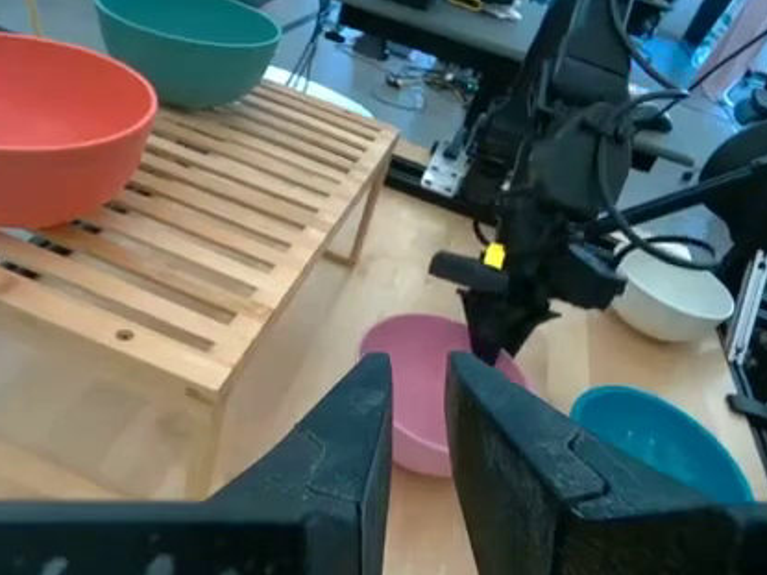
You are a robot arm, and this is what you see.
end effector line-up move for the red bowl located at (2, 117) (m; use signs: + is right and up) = [-0.239, 0.023]
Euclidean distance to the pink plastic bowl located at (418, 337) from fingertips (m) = 0.422
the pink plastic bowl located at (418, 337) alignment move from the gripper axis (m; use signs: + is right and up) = [0.034, -0.174]
